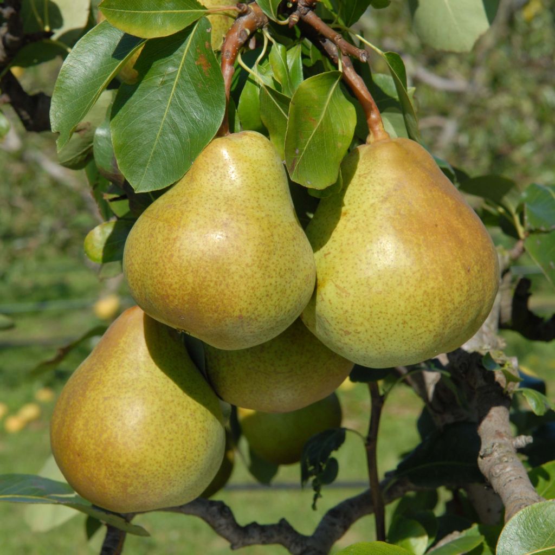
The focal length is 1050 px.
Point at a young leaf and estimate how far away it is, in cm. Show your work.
Position in the image: (168, 109)
Edges: (136, 191), (203, 18)
Size in pixels = sqrt((203 - 136)^2 + (191 - 18)^2) = 186 px
Actual size ≈ 8.1 cm
Distance from the camera = focal length * actual size / size in pixels = 1050 * 8.1 / 186 = 45.7 cm
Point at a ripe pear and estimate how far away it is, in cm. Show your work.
Position in the image: (398, 259)
Edges: (393, 140), (401, 363)
Size in pixels = sqrt((401 - 393)^2 + (363 - 140)^2) = 223 px
Actual size ≈ 9.7 cm
Distance from the camera = focal length * actual size / size in pixels = 1050 * 9.7 / 223 = 45.7 cm
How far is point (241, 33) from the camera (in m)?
0.466
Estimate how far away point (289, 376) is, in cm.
51.0
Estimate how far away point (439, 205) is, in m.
0.460
